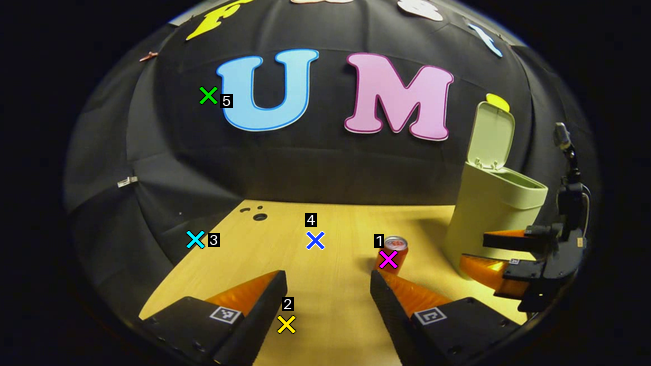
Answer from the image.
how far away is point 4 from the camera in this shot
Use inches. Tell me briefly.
Estimated at 19.5 inches.

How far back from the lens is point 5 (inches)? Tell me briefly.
Its depth is about 17.7 inches.

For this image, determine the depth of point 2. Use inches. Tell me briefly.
Around 8.9 inches.

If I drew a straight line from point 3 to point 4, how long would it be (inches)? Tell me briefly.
Close to 21.1 inches.

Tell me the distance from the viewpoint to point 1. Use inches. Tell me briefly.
12.4 inches.

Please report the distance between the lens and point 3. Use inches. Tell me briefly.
Around 22.8 inches.

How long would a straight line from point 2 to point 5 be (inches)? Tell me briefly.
roughly 29.8 inches

